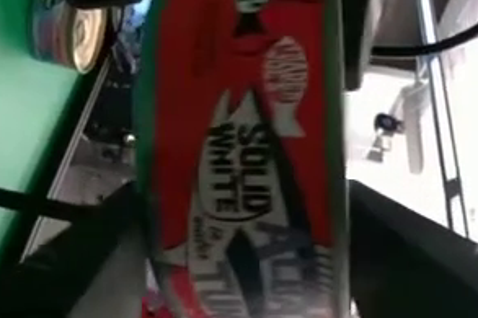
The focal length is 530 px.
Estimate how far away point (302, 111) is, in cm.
8.8
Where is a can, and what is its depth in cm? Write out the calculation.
Pixel: (237, 85)
Edges: (135, 145), (341, 138)
Size in pixels = √((341 - 135)² + (145 - 138)²) = 206 px
Physical size ≈ 3.5 cm
Distance = focal length × physical size / size in pixels = 530 × 3.5 / 206 = 9.0 cm
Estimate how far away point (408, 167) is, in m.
4.315
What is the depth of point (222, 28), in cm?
9.4
